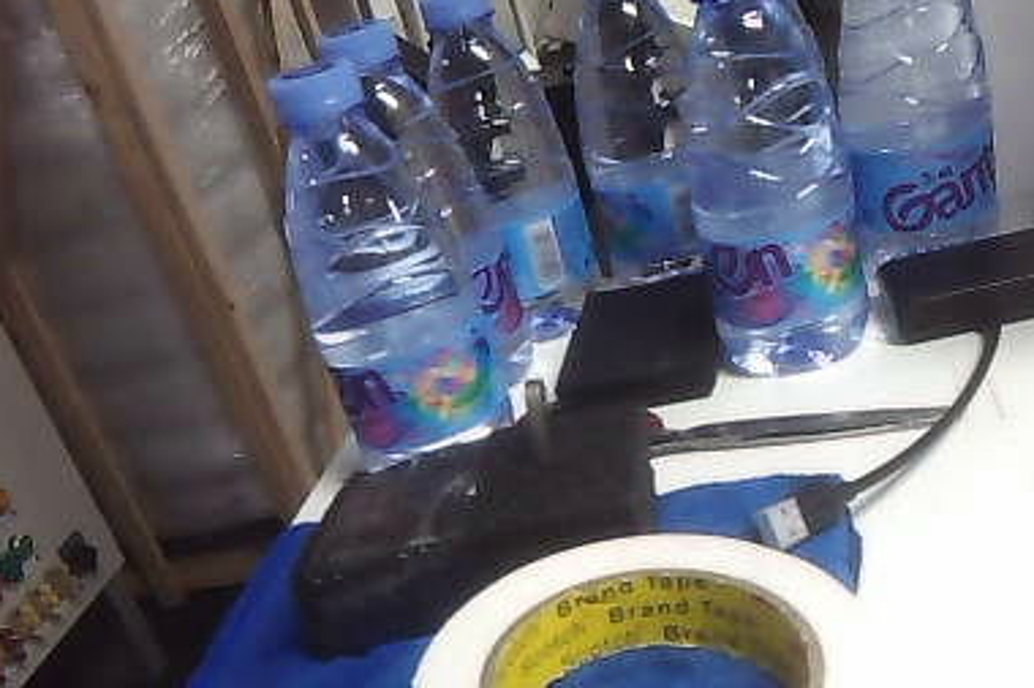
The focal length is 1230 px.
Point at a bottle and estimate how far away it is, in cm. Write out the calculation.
Pixel: (768, 172)
Endpoints: (690, 167), (841, 147)
Size in the image = sqrt((841 - 690)^2 + (167 - 147)^2) = 152 px
Real size ≈ 6.1 cm
Distance from the camera = focal length * real size / size in the image = 1230 * 6.1 / 152 = 49.4 cm
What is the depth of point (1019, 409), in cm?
45.8
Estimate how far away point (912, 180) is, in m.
0.551
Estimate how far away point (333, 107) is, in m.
0.462
